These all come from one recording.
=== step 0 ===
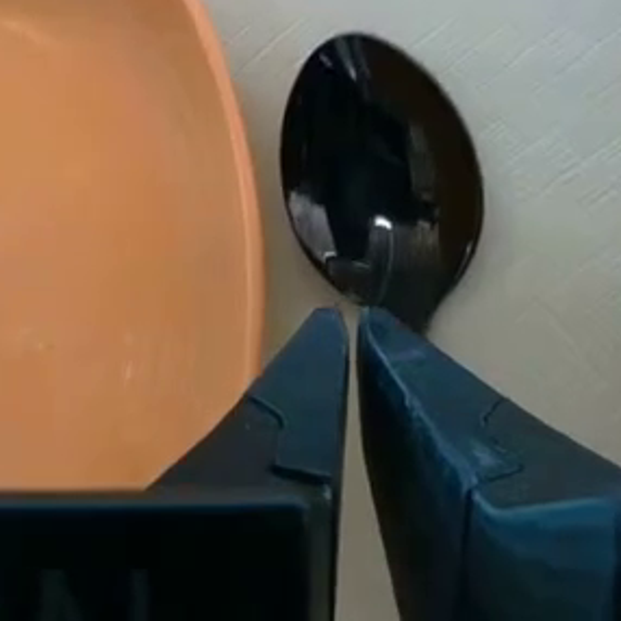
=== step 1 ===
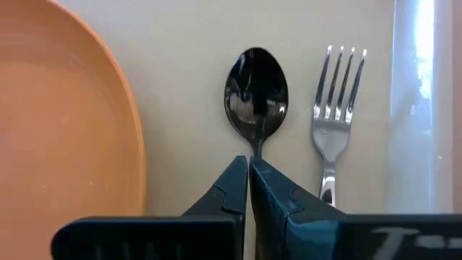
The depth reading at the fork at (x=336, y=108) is 15.4 cm.
